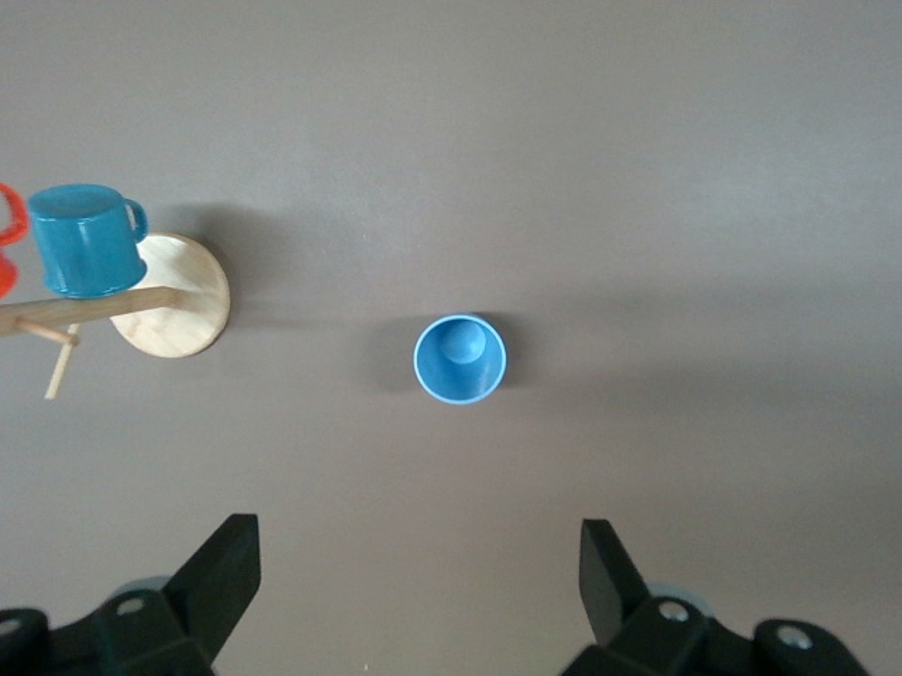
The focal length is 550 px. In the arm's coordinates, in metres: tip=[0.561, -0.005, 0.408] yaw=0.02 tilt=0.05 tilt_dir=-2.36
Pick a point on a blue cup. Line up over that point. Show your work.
Blue cup: at (86, 238)
Going straight down, the gripper lands at: (460, 355)
Offset right in the picture ~ -0.278 m
Offset up in the picture ~ 0.116 m
Picture right, in the arm's axes = (cos(yaw), sin(yaw)) = (cos(0.02), sin(0.02)) = (1.000, 0.020)
Picture up, in the arm's axes = (-sin(yaw), cos(yaw)) = (-0.020, 1.000)
Move = offset right * picture right + offset up * picture up = -0.278 * (1.000, 0.020) + 0.116 * (-0.020, 1.000) = (-0.280, 0.110) m
Goal = tip + move = (0.561, -0.005) + (-0.280, 0.110) = (0.281, 0.105) m
Distance to move = sqrt((-0.280)**2 + 0.110**2) = 0.301 m
Lined up to begin with (within 0.02 m)? 0.301 >= 0.02, so no
